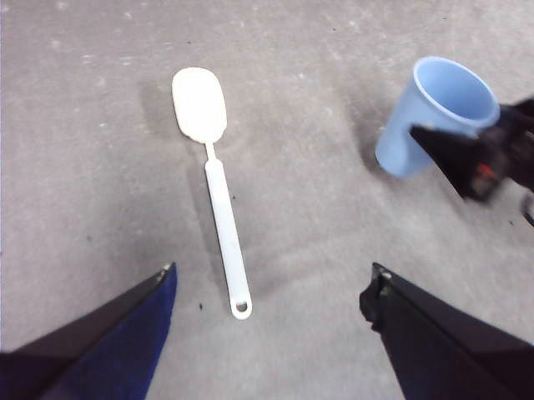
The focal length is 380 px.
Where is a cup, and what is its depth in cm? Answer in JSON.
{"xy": [434, 112], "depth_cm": 34.5}
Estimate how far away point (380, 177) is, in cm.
47.2
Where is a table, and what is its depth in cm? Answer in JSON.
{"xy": [317, 251], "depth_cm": 40.3}
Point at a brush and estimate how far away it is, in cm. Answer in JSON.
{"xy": [219, 201], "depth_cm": 38.5}
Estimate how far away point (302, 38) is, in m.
0.569
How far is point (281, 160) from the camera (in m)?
0.453
